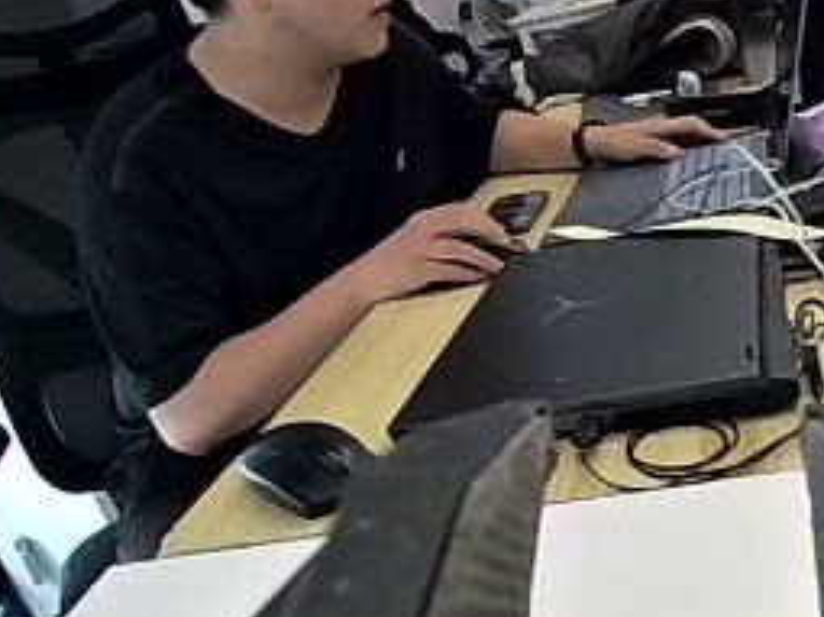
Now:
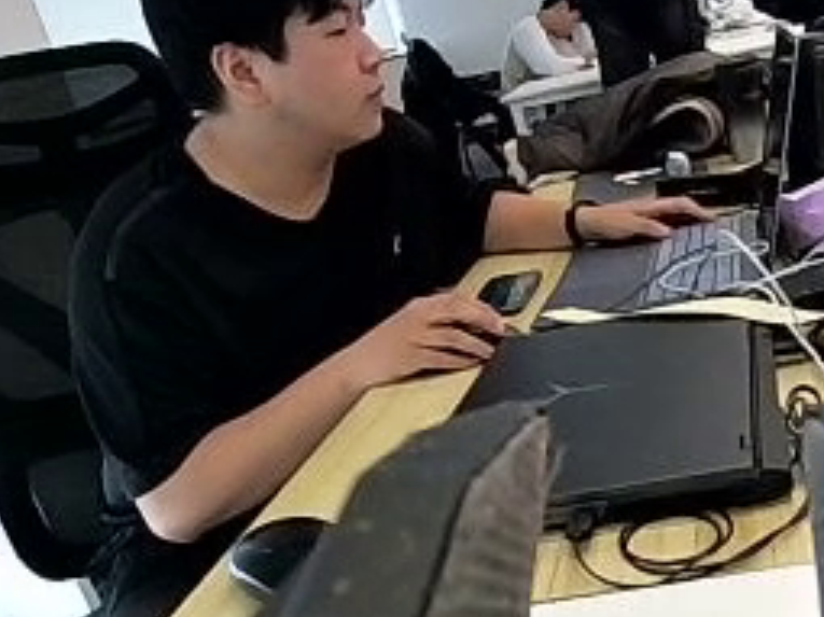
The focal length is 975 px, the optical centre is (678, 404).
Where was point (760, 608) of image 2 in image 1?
[765, 513]
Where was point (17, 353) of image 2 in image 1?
[25, 268]
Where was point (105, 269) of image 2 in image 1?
[111, 182]
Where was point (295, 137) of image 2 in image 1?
[299, 46]
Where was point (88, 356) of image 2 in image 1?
[96, 268]
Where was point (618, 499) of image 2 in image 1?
[625, 407]
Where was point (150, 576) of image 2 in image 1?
[164, 488]
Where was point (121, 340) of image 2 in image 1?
[128, 252]
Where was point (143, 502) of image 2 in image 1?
[156, 414]
